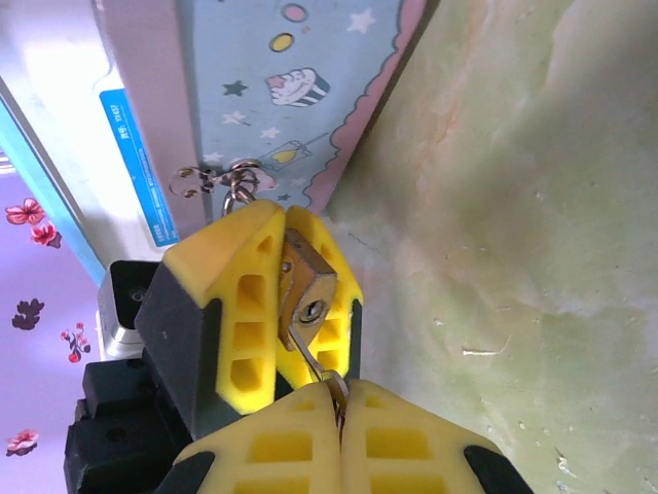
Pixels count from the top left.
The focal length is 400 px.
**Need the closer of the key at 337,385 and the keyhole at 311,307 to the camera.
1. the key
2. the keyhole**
1

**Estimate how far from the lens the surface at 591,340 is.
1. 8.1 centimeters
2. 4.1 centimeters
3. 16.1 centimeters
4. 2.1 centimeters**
1

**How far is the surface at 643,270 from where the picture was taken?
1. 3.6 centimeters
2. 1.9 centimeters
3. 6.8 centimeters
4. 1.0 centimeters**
3

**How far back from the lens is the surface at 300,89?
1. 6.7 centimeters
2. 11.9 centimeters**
2

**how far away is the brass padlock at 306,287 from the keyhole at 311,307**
0.8 centimeters

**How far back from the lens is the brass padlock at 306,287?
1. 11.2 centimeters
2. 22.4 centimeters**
1

